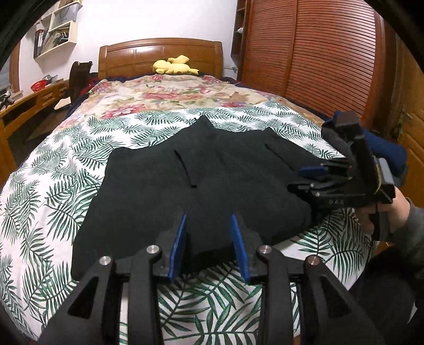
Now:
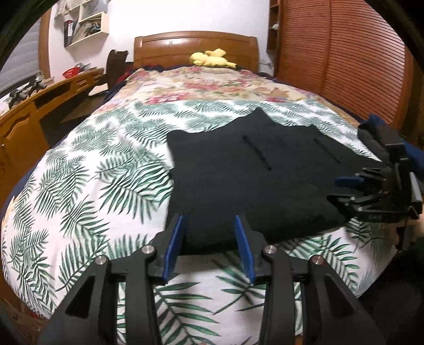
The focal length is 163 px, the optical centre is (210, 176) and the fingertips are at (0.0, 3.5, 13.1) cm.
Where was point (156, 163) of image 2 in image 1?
[92, 187]
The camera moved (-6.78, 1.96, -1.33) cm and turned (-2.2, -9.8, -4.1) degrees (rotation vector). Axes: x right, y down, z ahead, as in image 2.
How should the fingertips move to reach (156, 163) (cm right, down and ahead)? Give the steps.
In image 1: (92, 187)
Lens distortion: too large to triangulate
Depth ≈ 26.9 cm
Right of the camera ≈ -9.2 cm
Down from the camera ≈ -2.3 cm
Offset = (right, down, depth) − fingertips = (-9.2, -2.3, 26.9) − (0.0, 3.5, 13.1) = (-9.2, -5.8, 13.8) cm
Is that point where the fingertips would close? no
